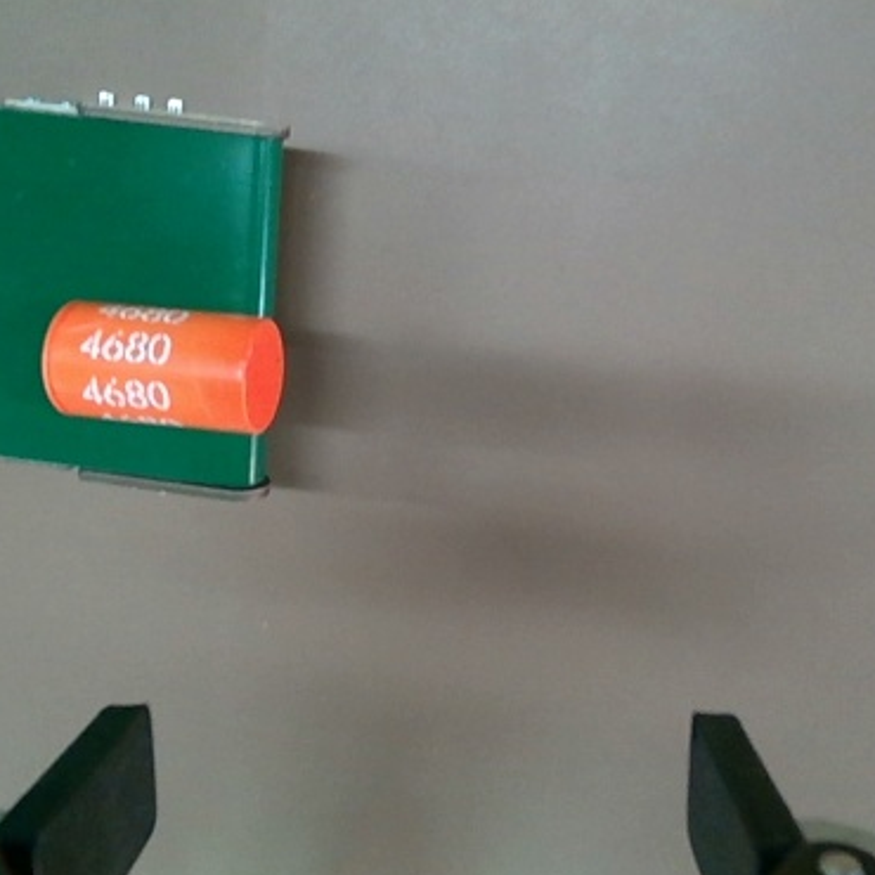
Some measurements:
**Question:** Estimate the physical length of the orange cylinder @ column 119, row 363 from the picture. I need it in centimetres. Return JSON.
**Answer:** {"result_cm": 9.3}

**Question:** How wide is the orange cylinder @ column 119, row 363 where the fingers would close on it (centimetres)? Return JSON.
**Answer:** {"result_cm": 4.4}

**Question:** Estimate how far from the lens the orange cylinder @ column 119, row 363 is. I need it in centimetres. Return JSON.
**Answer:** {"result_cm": 35.2}

